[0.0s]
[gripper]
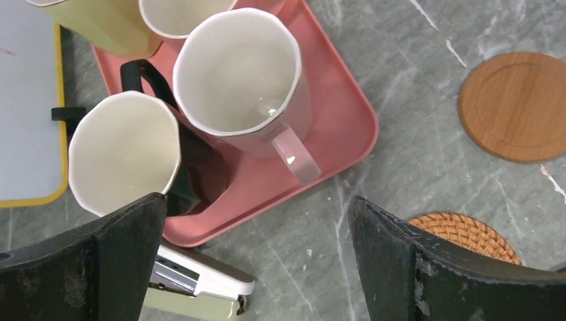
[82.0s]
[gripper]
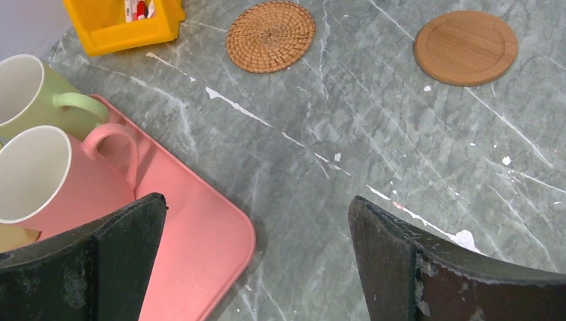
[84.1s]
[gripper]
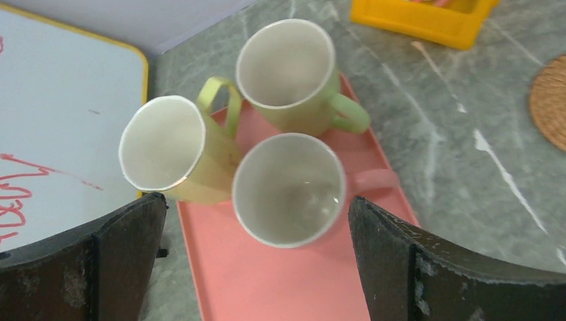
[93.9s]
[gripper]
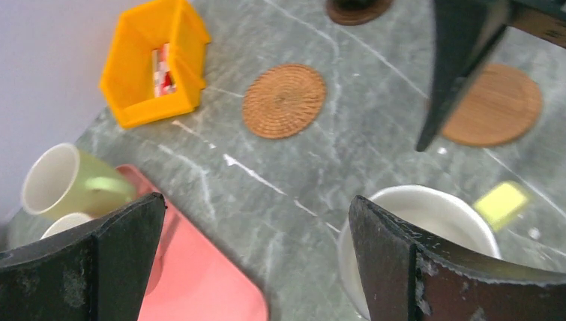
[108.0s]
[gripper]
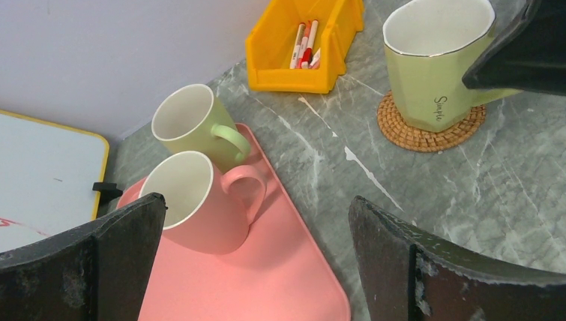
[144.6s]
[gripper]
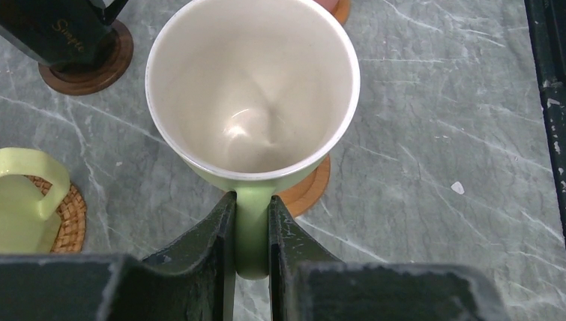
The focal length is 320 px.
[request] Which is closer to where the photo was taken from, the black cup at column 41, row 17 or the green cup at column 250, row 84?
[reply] the green cup
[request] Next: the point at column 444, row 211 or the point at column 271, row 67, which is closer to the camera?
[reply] the point at column 271, row 67
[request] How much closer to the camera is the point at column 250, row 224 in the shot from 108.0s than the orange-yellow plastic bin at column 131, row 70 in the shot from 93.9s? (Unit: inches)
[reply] 4.3 in
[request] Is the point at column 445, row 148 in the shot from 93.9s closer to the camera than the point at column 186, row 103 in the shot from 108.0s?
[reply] yes
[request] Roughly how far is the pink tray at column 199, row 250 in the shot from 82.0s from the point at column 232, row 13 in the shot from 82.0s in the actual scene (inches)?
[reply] 11.7 in
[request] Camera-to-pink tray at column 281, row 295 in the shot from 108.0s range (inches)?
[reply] 12.2 in
